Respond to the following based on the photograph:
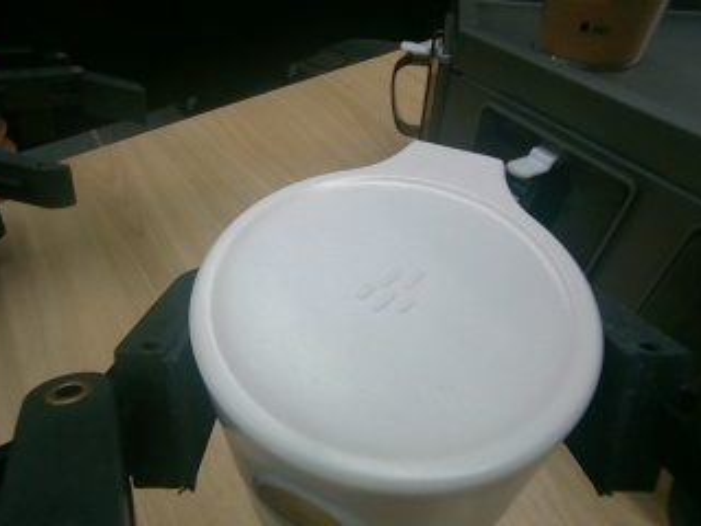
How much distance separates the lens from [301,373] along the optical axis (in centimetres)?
6.8

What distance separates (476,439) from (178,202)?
0.397 m

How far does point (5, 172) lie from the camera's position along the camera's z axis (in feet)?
0.757

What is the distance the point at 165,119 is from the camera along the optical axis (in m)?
1.556

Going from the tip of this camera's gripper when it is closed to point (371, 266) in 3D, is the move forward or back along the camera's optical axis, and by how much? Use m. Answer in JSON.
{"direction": "back", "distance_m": 0.029}

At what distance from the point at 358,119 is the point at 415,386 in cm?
47.7

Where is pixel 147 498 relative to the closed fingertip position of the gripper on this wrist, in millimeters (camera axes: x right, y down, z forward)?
(-107, 113, 124)

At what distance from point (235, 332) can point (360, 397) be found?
0.070 feet

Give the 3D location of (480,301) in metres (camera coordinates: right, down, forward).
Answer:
(0.021, 0.006, 0.079)

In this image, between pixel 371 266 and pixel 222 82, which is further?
pixel 222 82

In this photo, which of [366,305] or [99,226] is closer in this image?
[366,305]

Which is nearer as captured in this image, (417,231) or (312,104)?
(417,231)

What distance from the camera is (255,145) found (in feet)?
1.568

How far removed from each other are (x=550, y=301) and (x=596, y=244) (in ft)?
0.624

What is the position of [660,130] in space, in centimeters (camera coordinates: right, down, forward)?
(13.4, -5.7, 21.0)

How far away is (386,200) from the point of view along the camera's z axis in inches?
3.71

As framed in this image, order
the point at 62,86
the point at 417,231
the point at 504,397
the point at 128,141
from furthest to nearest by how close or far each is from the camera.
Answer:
1. the point at 128,141
2. the point at 62,86
3. the point at 417,231
4. the point at 504,397

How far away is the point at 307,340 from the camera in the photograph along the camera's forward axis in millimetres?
72

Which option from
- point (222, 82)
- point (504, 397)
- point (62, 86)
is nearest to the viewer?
point (504, 397)

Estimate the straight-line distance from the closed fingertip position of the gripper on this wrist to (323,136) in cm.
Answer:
40.1

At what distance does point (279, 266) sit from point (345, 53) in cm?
196.0

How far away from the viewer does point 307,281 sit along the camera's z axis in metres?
0.080

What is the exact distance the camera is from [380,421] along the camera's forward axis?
0.064 metres

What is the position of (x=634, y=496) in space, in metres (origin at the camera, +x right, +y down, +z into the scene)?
(0.144, 0.119, 0.246)

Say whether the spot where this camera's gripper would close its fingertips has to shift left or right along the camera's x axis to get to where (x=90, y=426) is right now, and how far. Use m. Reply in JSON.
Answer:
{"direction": "left", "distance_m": 0.037}

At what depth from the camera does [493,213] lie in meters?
0.092

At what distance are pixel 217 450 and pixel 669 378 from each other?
9.21 inches
